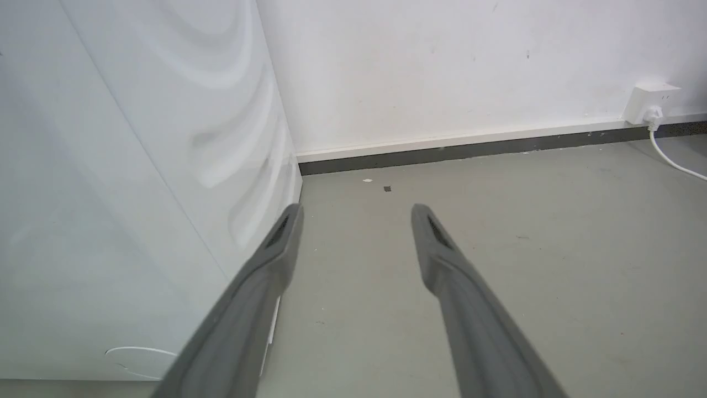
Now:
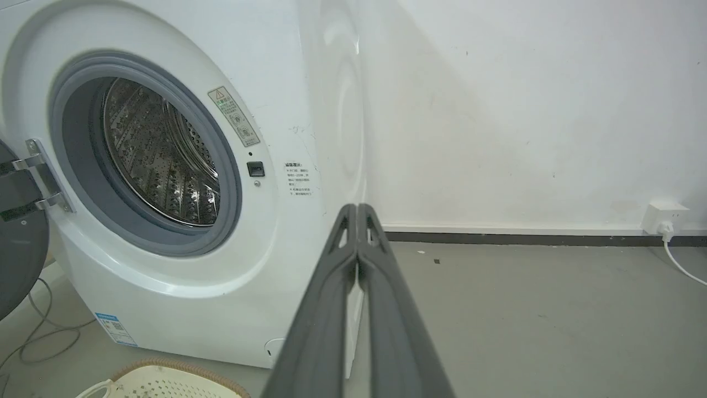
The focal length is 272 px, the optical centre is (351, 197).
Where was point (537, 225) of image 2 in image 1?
[506, 128]
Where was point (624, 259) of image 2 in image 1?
[605, 158]
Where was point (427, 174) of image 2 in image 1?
[363, 69]
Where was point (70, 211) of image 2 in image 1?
out of view
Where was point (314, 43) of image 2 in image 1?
out of view
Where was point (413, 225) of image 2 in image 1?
[355, 148]
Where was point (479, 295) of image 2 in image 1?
[443, 224]
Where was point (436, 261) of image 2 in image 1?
[387, 188]
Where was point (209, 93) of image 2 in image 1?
out of view
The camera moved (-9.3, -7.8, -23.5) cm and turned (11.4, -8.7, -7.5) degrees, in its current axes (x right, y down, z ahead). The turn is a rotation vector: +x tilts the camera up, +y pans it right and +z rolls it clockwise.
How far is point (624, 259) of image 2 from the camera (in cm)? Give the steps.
In image 1: (605, 158)
Lens distortion: too large to triangulate
Estimated depth ~ 81.0 cm
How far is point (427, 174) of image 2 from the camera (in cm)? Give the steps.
In image 1: (363, 69)
Lens distortion: small
Corrected for the turn = (363, 69) rotated by (-11.4, 8.7, 7.5) degrees = (415, 133)
Shift in y = 133 - 174 = -41 px
Pixels from centre = 133 - 197 = -64 px
Depth = (focal length * move down - pixels from centre * move ahead) / shift = (272 * (-7.8) - (-64) * (-23.5)) / (-41) = (-2121.6 - 1504) / (-41) = -3625.6 / (-41) = 88.4 cm
